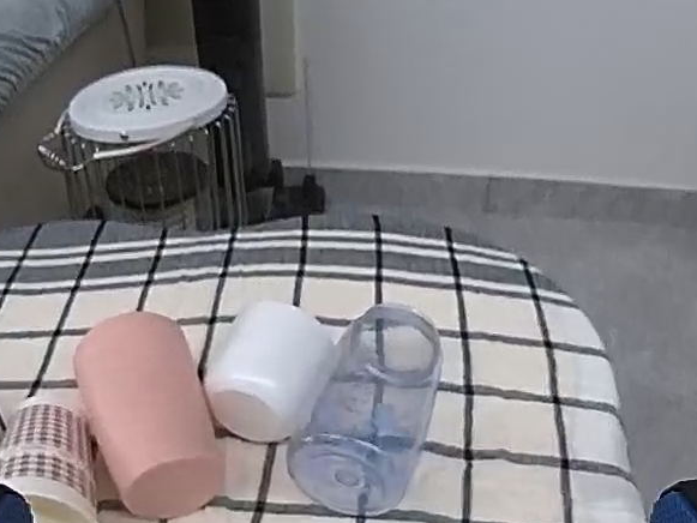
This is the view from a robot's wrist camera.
Operator: If the robot finishes with the white cup at (270, 370) and moves on to the pink cup at (142, 413), is its sideways motion in the image to the left or right? Return JSON.
Robot: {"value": "left"}
Operator: Is the x-value of the pink cup at (142, 413) larger than that of the white cup at (270, 370) in the image? Return JSON.
Robot: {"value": "no"}
Operator: Imagine arms parked at each side of the frame. Which arm, right or left, would need to stretch more to reach the patterned paper cup at (55, 472)? Return JSON.
Robot: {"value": "right"}
